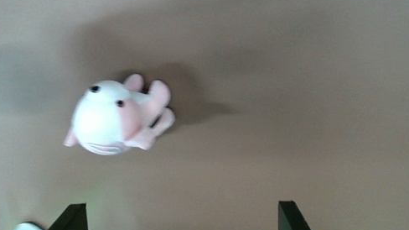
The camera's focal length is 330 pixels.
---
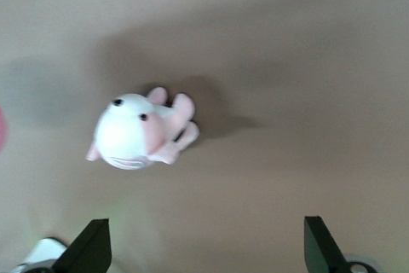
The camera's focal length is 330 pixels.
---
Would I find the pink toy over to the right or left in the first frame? left
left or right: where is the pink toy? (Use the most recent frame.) left
